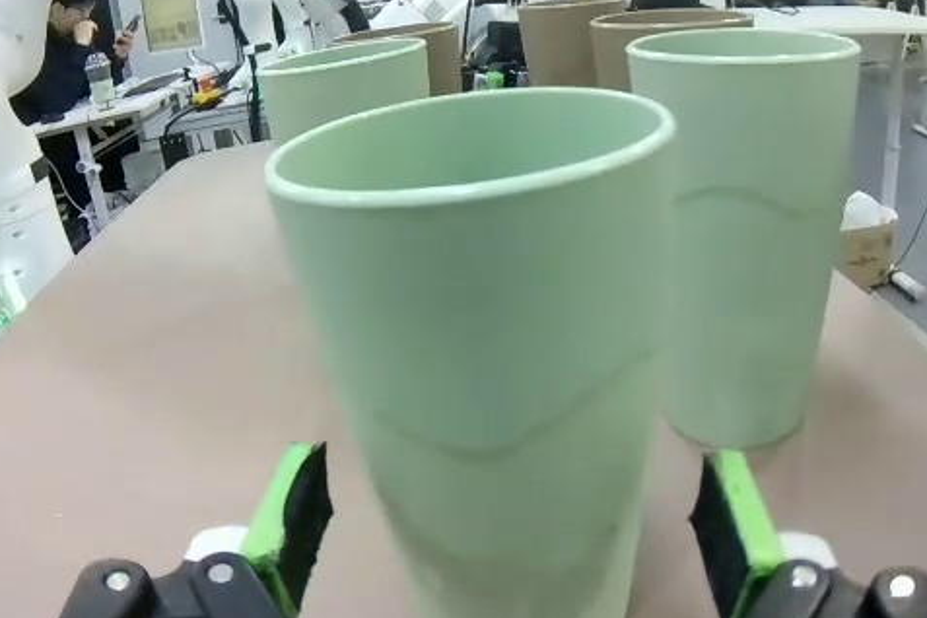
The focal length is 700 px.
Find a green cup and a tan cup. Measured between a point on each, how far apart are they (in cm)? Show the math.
Green cup: at (477, 238), depth ≈ 11.3 cm
Tan cup: at (607, 28), depth ≈ 33.3 cm
Difference in the image plane ≈ 12.9 cm
Depth difference = 33.3 - 11.3 = 22.0 cm
Distance = sqrt(difference in the image plane^2 + depth difference^2) = sqrt(12.9^2 + 22.0^2) = 25.5 cm
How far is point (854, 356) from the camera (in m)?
0.313
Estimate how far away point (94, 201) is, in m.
2.385
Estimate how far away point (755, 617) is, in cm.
7.8
